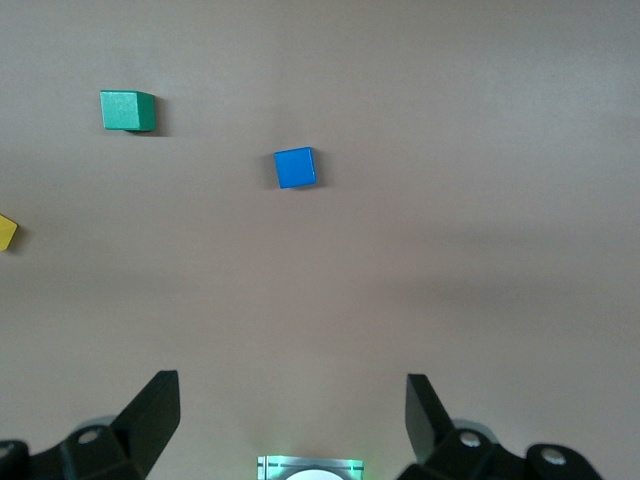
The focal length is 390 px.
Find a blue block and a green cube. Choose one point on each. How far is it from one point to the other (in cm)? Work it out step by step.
Blue block: at (294, 164), depth ≈ 52.1 cm
Green cube: at (127, 109), depth ≈ 50.1 cm
Gap in the image plane ≈ 22.7 cm
Depth gap = 52.1 − 50.1 = 2.0 cm
Distance = √(gap in the image plane² + depth gap²) = √(22.7² + 2.0²) = 22.8 cm
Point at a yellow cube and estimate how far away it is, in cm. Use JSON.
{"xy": [7, 227], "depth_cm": 57.9}
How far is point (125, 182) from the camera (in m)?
0.577
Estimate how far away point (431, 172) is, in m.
0.571
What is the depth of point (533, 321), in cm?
63.0
